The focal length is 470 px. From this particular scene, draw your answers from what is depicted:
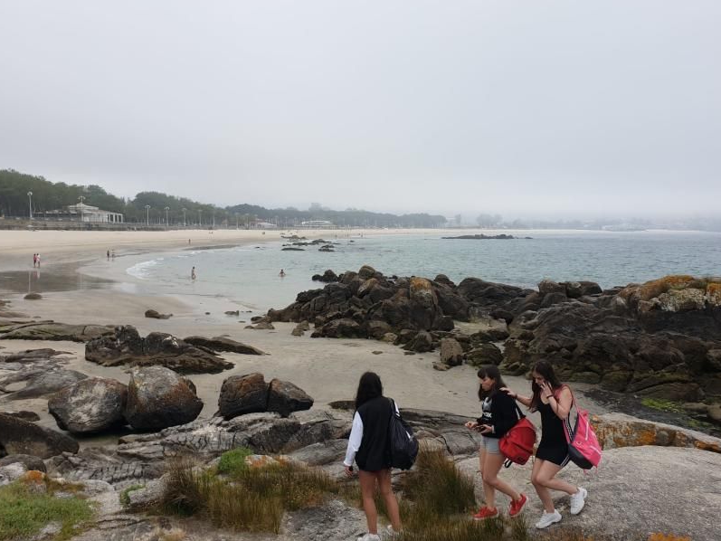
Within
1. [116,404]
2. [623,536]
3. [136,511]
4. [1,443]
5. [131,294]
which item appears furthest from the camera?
[131,294]

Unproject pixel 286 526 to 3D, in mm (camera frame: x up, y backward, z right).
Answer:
(-2978, -5458, -864)

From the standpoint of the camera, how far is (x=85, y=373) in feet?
42.4

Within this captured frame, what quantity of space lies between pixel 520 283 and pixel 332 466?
1693 inches

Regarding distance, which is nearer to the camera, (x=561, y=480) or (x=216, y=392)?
(x=561, y=480)

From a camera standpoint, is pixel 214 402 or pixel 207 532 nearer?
pixel 207 532

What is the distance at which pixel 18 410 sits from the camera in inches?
396

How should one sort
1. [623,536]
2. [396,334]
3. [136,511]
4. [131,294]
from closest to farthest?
[623,536], [136,511], [396,334], [131,294]

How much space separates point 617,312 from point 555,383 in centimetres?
1680

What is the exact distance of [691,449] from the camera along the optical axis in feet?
21.6

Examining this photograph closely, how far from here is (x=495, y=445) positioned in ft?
17.4

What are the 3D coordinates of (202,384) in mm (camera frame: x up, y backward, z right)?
(-3176, -12884, -4387)

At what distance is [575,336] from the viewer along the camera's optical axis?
17.0 m

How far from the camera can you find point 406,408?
449 inches

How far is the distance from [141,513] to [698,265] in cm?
8464

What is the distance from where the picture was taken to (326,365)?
51.8 feet

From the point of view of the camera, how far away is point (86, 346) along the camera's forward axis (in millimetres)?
14729

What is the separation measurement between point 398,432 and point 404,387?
9.28 m

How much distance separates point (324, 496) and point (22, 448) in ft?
18.7

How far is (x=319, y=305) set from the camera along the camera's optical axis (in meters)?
25.7

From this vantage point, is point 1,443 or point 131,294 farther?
point 131,294

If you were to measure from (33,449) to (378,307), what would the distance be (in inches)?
663

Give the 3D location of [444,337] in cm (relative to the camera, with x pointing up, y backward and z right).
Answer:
(-273, -1920, 337)
